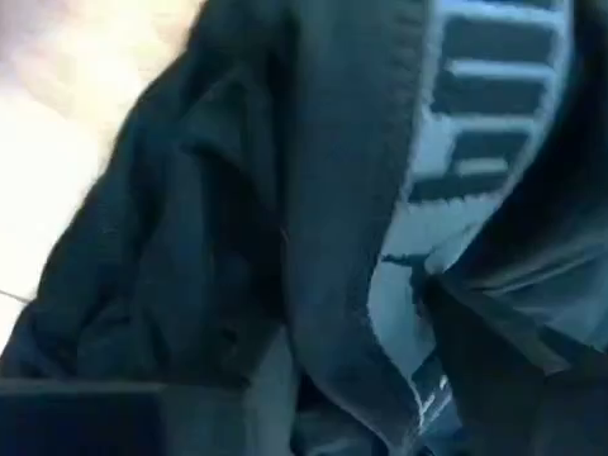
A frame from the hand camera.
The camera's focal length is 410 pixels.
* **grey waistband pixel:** (x=398, y=298)
